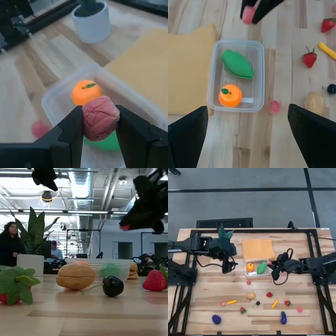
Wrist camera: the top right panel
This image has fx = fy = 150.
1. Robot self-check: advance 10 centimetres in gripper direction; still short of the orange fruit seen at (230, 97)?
Yes.
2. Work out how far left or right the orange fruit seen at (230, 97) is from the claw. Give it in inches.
It comes to 0.7 inches to the left.
